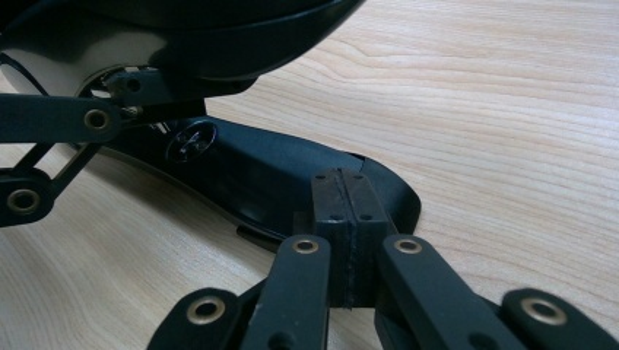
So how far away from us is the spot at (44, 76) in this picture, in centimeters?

Around 9.6 cm.

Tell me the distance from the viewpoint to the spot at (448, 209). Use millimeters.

Around 124 mm.

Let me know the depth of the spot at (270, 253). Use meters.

Around 0.128 m.

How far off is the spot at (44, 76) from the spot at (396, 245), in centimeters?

Around 11.3 cm.

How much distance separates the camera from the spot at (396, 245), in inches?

Around 2.6 in.

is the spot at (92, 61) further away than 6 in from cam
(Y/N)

N.

